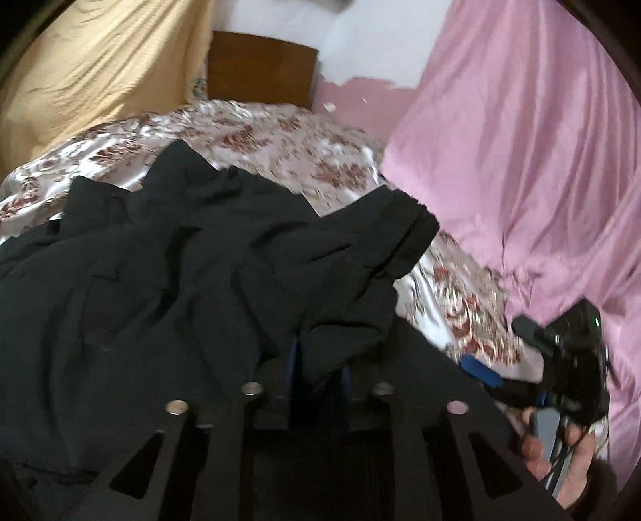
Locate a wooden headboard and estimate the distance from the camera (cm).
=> 261,72, 107.7 cm
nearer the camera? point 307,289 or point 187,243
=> Point 307,289 sits closer.
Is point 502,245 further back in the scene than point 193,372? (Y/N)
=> Y.
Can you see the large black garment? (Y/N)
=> Y.
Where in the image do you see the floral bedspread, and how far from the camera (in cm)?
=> 305,156, 60.3 cm
